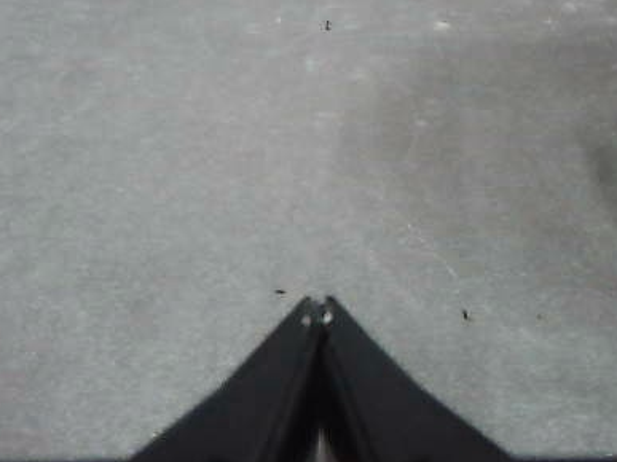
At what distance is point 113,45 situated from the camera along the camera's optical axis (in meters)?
0.437

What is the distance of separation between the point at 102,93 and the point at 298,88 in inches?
4.24

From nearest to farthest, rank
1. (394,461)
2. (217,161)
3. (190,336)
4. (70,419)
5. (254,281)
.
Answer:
(394,461) < (70,419) < (190,336) < (254,281) < (217,161)

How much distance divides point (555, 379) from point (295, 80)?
0.742 ft

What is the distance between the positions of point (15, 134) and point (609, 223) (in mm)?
287

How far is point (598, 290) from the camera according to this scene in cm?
29.0

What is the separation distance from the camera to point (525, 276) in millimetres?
296

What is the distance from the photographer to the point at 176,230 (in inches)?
12.26

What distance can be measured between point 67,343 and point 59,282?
31 millimetres

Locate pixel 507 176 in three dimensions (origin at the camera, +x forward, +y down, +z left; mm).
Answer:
(347, -27, -96)

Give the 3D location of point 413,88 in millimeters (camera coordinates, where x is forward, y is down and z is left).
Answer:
(408, -82, -60)

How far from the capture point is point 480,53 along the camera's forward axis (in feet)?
1.453

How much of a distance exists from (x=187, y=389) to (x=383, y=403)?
17.1cm

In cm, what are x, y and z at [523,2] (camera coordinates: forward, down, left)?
(50.3, -16.3, -15.3)

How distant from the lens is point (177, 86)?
0.402 m

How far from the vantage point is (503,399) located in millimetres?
252

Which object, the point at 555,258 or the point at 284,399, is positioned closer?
the point at 284,399

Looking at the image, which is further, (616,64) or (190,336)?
(616,64)

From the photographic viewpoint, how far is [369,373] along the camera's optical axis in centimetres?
10.0

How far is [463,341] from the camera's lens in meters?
0.270

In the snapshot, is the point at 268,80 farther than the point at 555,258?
Yes

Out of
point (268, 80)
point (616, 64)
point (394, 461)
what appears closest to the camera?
point (394, 461)

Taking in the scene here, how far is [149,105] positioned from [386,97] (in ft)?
0.427
